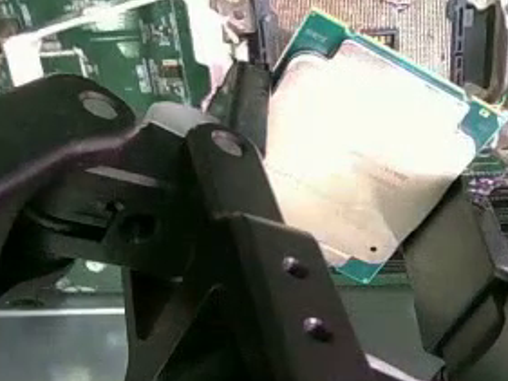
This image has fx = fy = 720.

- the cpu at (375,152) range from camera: 0.144 m
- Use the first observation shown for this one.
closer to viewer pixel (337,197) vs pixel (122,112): pixel (122,112)
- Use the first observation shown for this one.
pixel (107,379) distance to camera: 0.242 m
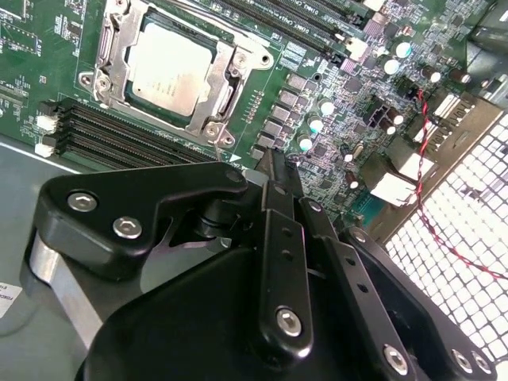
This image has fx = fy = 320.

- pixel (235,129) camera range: 0.204 m
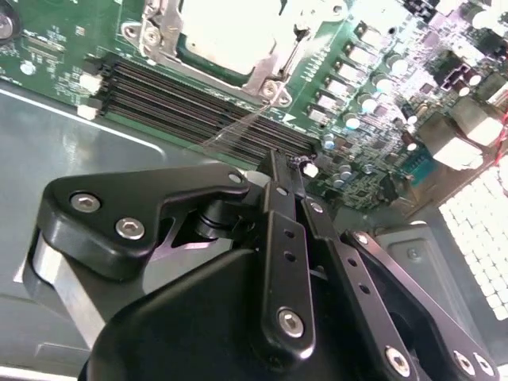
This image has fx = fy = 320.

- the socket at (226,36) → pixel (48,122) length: 0.120 m
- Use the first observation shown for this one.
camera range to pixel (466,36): 0.203 m
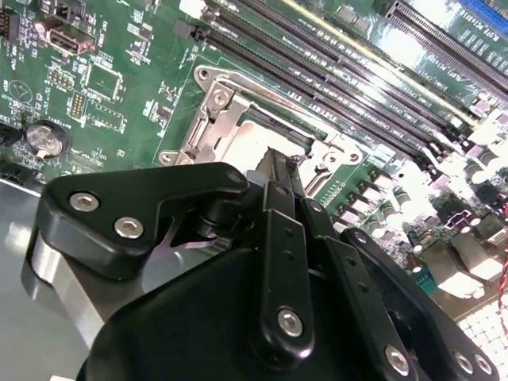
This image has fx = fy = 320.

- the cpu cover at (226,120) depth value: 0.164 m
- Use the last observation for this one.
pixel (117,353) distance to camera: 0.051 m
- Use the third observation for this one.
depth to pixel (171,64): 0.177 m
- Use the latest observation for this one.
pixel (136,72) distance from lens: 0.160 m
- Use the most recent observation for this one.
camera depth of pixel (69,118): 0.177 m
